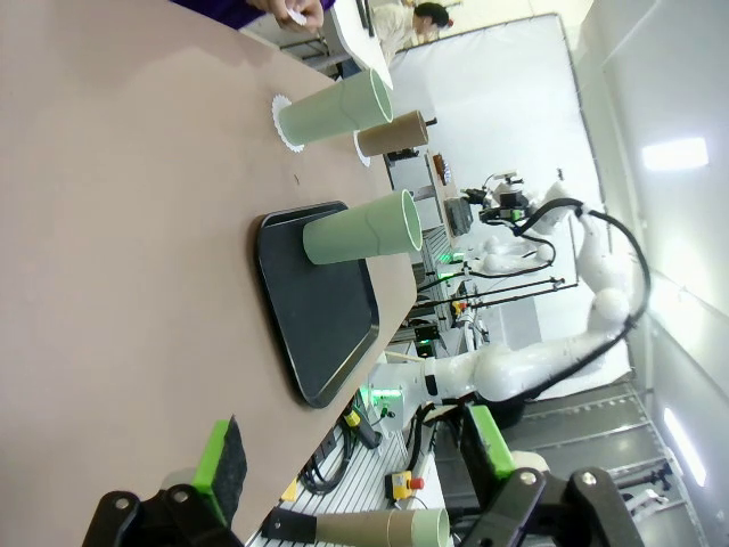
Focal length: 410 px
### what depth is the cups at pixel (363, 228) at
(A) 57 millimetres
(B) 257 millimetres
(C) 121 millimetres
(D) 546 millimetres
D

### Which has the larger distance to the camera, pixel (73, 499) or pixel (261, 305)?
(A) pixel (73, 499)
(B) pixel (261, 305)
B

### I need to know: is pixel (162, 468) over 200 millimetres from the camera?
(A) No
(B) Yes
B

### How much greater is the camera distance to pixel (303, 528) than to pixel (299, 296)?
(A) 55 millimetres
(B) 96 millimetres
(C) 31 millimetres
B

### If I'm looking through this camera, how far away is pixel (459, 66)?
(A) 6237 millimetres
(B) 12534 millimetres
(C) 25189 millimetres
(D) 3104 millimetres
D

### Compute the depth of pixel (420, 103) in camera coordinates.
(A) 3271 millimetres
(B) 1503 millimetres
A

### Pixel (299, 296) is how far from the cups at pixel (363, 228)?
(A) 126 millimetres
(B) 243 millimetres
A

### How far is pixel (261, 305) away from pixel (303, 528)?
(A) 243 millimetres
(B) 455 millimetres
B

